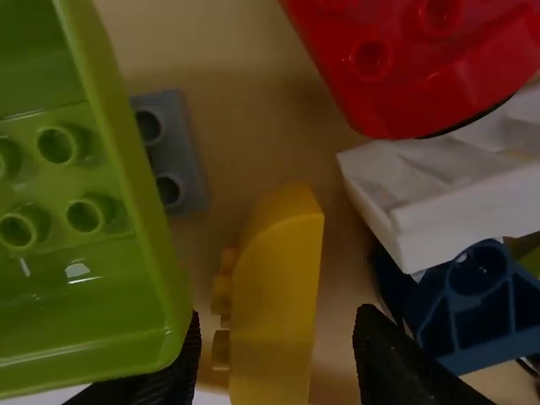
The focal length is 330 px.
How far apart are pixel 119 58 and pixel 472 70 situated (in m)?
0.085

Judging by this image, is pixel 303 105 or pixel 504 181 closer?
pixel 504 181

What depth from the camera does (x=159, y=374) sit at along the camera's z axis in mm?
66

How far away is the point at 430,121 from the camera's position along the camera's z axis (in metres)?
0.067

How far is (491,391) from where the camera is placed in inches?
4.80

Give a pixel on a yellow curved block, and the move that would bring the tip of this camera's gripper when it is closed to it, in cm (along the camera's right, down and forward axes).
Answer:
(279, 296), offset (0.0, -1.3, -1.6)

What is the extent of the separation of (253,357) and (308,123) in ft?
0.213

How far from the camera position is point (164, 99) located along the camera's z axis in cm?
8.5

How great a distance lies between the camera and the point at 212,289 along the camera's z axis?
0.107 m

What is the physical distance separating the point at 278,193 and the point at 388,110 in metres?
0.037

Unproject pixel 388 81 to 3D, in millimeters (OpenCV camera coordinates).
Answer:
(23, -25, 66)

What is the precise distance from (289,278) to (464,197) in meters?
0.041

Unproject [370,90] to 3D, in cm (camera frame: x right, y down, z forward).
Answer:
(1.9, -2.4, 6.8)

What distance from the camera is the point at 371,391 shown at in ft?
0.266

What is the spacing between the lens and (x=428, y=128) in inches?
2.64

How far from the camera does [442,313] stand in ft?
0.244
